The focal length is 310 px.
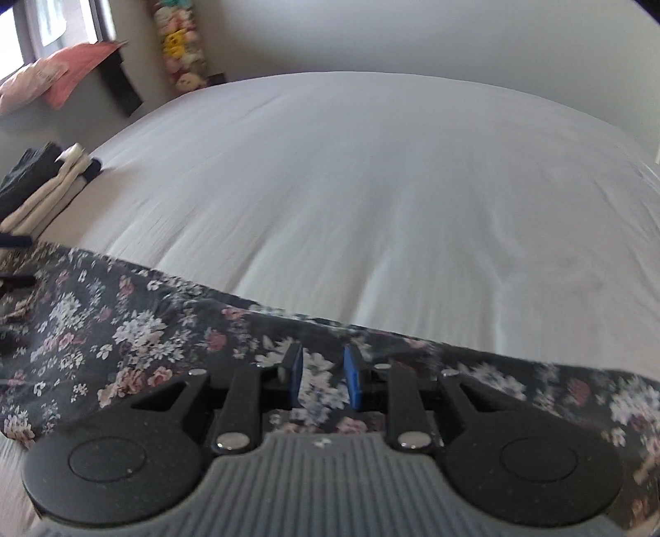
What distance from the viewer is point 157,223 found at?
0.352 metres

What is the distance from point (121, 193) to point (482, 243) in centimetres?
54.9

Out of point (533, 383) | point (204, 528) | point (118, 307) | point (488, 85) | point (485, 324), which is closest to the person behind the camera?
point (204, 528)

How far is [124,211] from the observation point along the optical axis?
39.1 cm

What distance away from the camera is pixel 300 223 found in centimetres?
31.7

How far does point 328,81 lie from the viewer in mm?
731

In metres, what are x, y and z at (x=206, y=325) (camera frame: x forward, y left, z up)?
(0.239, 0.101, -0.039)

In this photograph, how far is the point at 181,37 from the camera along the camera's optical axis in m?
1.329

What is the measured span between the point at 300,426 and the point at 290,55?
195.3cm

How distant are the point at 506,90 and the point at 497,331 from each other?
0.848 metres

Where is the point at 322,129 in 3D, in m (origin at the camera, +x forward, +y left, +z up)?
(0.478, 0.009, 0.252)

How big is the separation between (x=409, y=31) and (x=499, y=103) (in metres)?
1.064

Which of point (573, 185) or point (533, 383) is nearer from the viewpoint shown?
point (533, 383)

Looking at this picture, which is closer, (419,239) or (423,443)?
(423,443)

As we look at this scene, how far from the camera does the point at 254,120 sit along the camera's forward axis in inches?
21.94

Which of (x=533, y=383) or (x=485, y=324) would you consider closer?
(x=533, y=383)

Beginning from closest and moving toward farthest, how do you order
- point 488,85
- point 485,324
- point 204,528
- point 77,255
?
point 204,528 < point 485,324 < point 77,255 < point 488,85

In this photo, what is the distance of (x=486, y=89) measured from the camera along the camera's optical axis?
2.154 ft

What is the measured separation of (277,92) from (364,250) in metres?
0.649

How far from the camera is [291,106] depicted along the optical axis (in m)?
0.591

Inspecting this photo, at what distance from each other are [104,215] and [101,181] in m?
0.189

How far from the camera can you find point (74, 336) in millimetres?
236

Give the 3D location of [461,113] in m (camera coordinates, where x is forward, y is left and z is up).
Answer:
(0.508, -0.266, 0.329)
